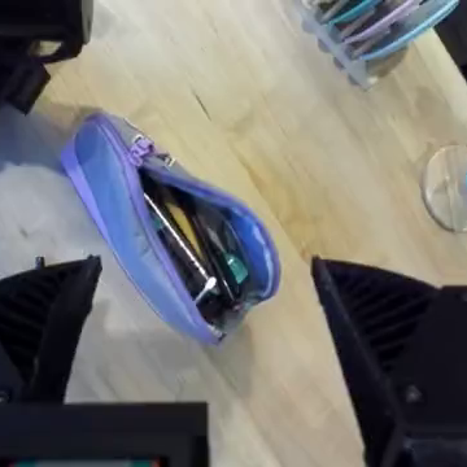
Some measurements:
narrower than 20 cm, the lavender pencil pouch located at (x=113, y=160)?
yes
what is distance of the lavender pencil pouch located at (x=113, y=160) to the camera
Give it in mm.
365 mm
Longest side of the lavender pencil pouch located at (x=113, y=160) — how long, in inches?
8.3 in
